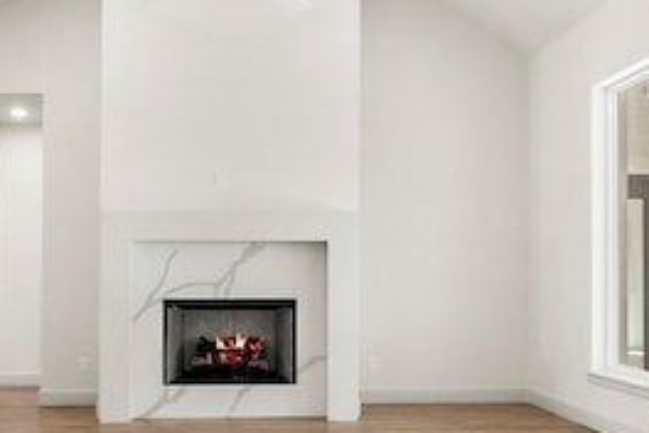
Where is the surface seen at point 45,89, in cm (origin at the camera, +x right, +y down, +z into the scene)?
(-232, -104, 720)

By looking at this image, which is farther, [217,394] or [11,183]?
[11,183]

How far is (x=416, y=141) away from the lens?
732cm

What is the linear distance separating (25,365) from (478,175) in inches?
188

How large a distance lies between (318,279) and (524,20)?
2510 millimetres

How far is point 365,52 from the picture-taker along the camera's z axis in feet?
24.2

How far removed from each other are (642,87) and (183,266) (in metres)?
3.36

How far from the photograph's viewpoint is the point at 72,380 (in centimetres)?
700

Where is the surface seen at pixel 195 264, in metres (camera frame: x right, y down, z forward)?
(-0.97, 0.37, 6.40)

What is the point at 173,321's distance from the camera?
6536mm

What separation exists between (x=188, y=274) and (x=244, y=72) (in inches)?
60.5

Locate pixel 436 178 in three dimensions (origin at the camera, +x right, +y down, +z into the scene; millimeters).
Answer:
(917, -297, 7309)

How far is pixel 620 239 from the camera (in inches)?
239

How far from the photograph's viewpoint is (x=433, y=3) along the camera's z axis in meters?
7.46

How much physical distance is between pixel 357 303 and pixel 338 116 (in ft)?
4.55

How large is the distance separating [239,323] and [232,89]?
1.80 meters

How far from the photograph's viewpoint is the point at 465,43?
746 cm

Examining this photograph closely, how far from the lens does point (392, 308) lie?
715 cm

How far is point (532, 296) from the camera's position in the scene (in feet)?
23.5

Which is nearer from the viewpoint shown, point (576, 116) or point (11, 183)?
point (576, 116)
